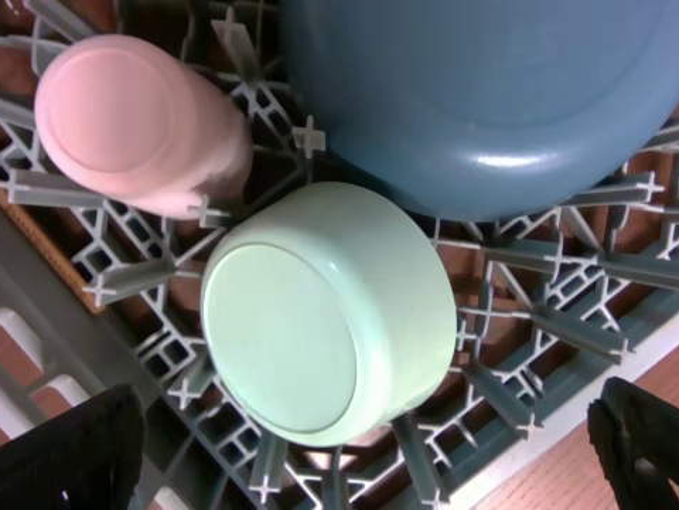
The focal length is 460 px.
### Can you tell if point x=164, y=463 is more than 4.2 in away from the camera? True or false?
true

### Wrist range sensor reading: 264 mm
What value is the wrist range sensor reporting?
264 mm

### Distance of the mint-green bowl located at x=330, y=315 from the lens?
approximately 6.7 in

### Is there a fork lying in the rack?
No, there isn't one.

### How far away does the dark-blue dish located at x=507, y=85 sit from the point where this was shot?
approximately 7.1 in

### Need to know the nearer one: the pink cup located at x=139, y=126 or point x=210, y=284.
the pink cup located at x=139, y=126

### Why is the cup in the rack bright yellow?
It isn't yellow; it's pink.

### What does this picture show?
A pink cup, a mint-green bowl and a larger blue dish sit upside down in a grey plastic rack with prongs, with dark gripper fingers at the lower corners.

